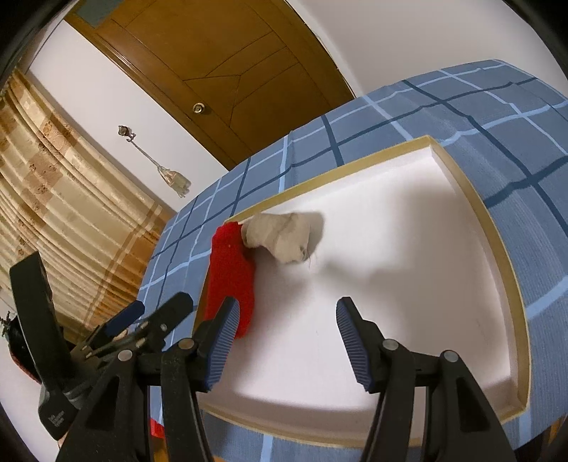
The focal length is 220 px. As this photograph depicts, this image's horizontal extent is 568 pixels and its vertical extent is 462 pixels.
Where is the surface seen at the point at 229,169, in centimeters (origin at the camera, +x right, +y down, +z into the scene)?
(-33.6, -44.5, 120.9)

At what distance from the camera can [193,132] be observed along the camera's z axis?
39.53 inches

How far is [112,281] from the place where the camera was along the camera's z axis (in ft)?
4.124

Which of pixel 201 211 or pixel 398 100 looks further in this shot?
pixel 201 211

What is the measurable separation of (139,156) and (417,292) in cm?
136.9

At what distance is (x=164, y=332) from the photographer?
0.127 meters

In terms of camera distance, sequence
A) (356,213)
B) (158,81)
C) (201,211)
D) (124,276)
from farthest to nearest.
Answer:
(124,276)
(158,81)
(201,211)
(356,213)

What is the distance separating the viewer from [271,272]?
0.256m

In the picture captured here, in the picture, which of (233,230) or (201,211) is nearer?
(233,230)

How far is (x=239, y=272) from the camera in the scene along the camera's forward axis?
0.773ft

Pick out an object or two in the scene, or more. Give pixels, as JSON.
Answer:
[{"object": "white tray", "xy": [504, 267]}]

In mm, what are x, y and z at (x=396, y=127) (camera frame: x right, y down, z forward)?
(165, -177, 265)

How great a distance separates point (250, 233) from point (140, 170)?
3.977 feet

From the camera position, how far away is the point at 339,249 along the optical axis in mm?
217

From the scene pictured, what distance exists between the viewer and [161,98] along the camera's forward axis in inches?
32.13

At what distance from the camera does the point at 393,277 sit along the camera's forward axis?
168 mm

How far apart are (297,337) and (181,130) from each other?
1.205 metres

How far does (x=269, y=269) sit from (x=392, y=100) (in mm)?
375
